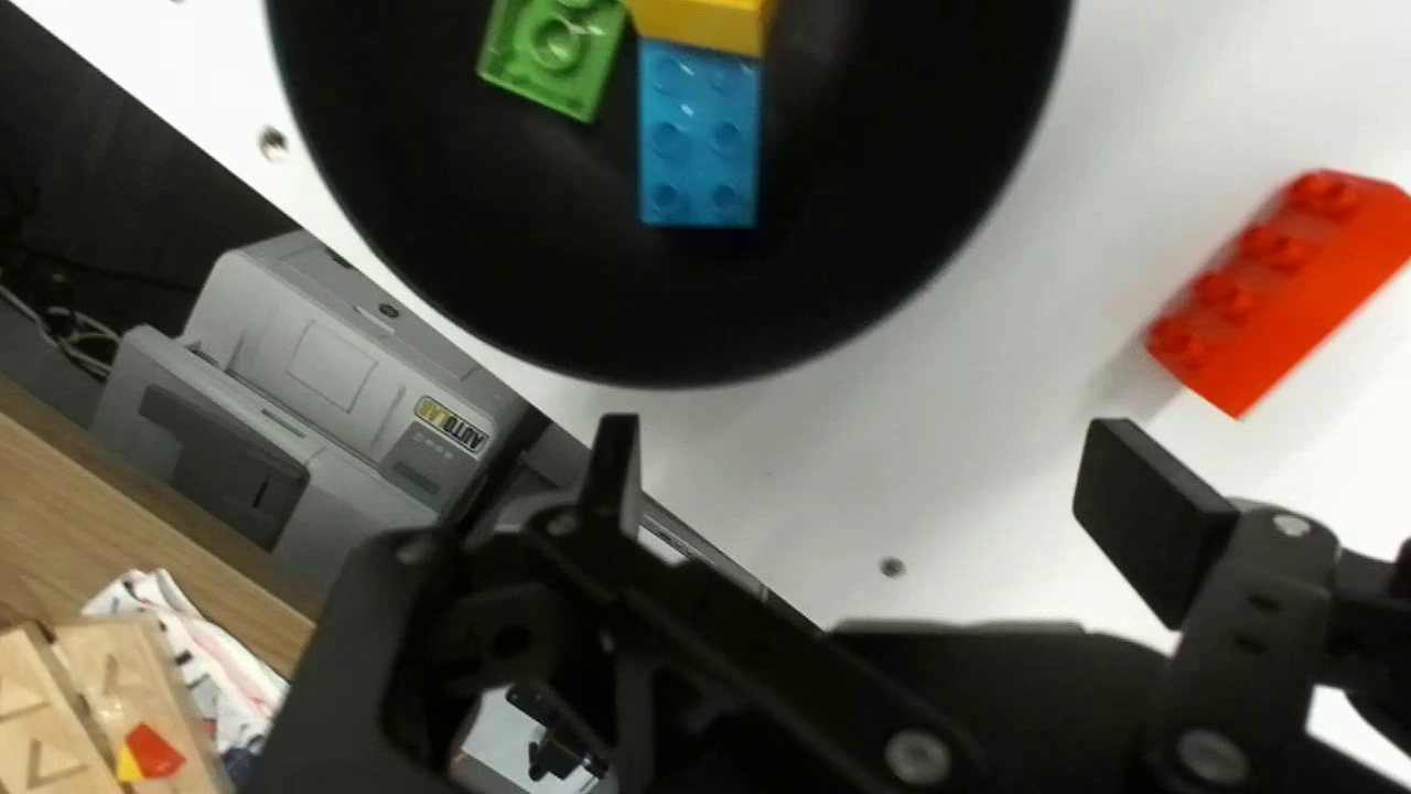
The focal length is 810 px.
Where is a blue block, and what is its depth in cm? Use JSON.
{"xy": [698, 145], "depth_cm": 21.7}
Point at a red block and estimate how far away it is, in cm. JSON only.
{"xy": [1320, 251], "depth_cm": 19.8}
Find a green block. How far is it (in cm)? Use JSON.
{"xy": [551, 36], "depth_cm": 21.9}
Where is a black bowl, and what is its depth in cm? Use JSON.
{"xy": [482, 185], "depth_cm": 22.8}
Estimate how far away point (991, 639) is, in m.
0.094
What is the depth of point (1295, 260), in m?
0.203
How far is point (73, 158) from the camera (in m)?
1.141
